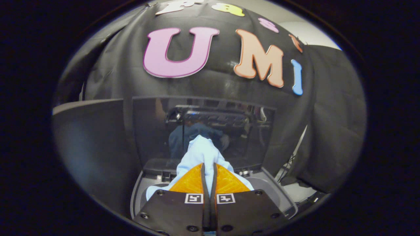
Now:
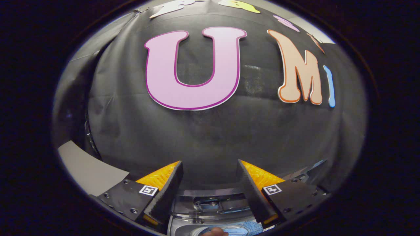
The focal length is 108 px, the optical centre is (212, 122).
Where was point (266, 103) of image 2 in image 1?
[227, 76]
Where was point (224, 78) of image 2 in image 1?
[197, 58]
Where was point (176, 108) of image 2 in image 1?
[161, 76]
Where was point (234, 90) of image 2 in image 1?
[202, 66]
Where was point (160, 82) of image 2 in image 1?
[154, 59]
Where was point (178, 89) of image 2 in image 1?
[165, 64]
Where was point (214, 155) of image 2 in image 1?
hidden
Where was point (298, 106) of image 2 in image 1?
[255, 83]
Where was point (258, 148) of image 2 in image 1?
[220, 111]
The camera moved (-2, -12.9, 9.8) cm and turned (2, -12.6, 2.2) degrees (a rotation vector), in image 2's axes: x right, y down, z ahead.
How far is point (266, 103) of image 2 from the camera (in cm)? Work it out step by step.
In image 1: (227, 76)
Lens distortion: too large to triangulate
Estimated depth ≈ 25.2 cm
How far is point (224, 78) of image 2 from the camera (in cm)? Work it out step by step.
In image 1: (197, 58)
Lens distortion: too large to triangulate
Estimated depth ≈ 23.1 cm
